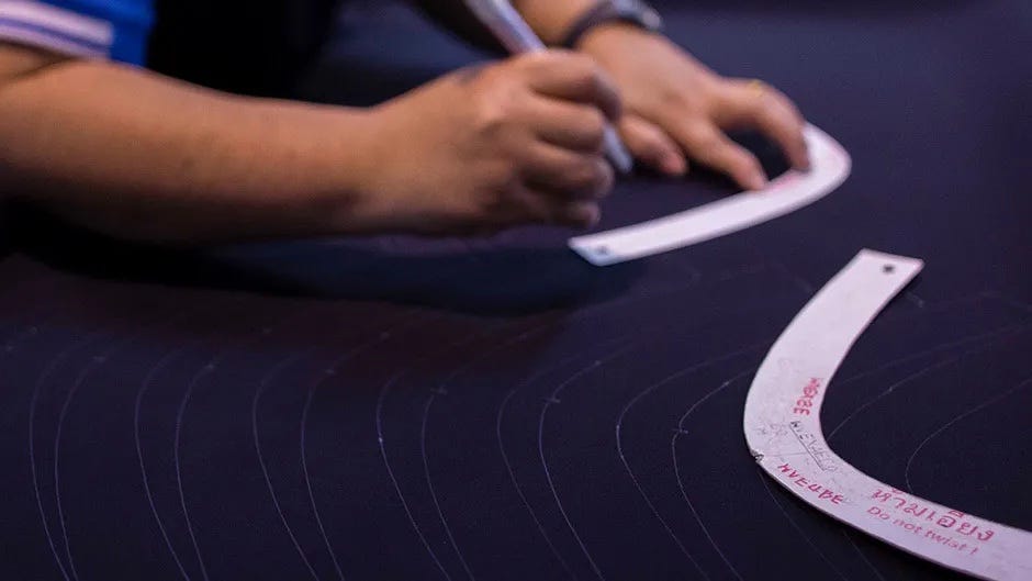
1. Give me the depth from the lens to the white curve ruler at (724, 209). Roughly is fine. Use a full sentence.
The white curve ruler at (724, 209) has a depth from the camera of 99 cm.
